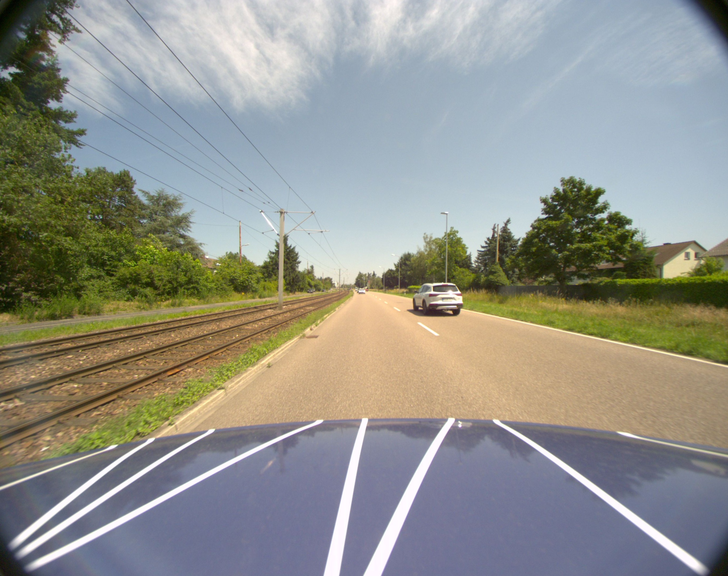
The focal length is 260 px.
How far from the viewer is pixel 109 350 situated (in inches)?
280

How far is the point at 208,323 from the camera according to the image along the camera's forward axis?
11.7 metres

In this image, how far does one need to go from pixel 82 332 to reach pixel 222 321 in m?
4.80

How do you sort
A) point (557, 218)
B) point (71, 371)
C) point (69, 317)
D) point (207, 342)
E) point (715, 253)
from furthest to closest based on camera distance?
1. point (715, 253)
2. point (557, 218)
3. point (69, 317)
4. point (207, 342)
5. point (71, 371)

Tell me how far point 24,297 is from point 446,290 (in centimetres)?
2040

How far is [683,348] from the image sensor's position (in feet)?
21.2

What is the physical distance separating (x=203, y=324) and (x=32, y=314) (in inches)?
352

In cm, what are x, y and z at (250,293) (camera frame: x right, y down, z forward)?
(-1661, 41, 3696)

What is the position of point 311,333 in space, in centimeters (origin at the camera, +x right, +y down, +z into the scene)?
(-204, 162, 973)

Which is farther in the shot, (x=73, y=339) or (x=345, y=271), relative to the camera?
(x=345, y=271)

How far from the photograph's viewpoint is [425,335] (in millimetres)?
9053

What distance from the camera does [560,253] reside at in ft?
64.8

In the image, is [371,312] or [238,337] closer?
[238,337]

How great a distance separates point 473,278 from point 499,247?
5919 mm

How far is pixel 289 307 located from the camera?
22.0 meters

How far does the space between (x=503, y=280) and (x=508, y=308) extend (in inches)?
791

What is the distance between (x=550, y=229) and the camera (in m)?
18.6

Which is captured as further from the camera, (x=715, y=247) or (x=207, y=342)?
(x=715, y=247)

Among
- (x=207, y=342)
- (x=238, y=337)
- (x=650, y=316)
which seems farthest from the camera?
(x=650, y=316)

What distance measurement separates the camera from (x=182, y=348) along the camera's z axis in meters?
7.21

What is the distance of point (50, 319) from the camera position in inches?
518

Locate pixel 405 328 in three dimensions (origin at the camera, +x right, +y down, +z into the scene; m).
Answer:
(1.69, 1.55, 10.68)

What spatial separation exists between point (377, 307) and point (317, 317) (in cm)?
896
